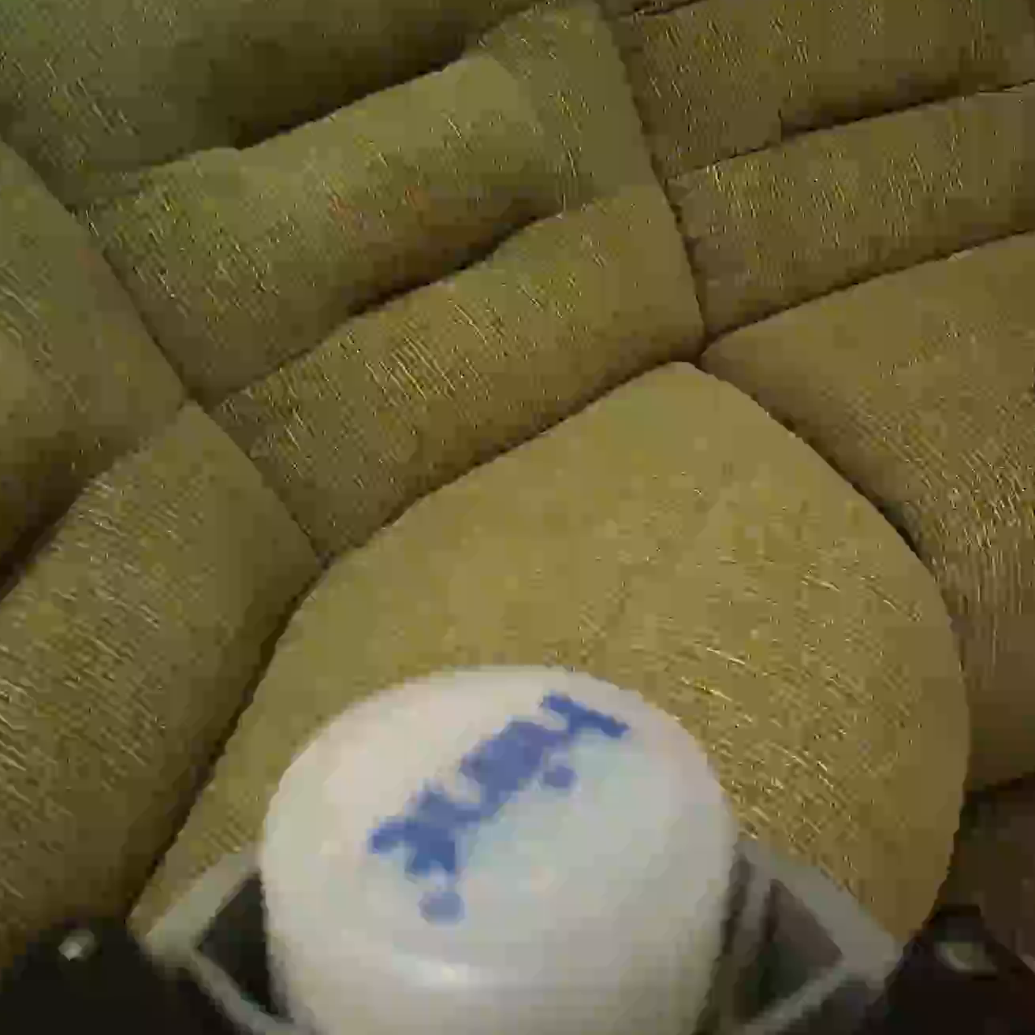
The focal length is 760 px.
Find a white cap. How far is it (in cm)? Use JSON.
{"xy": [499, 854], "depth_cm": 7.9}
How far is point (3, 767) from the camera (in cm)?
47.2
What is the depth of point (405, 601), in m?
0.68
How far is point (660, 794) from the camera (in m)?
0.09
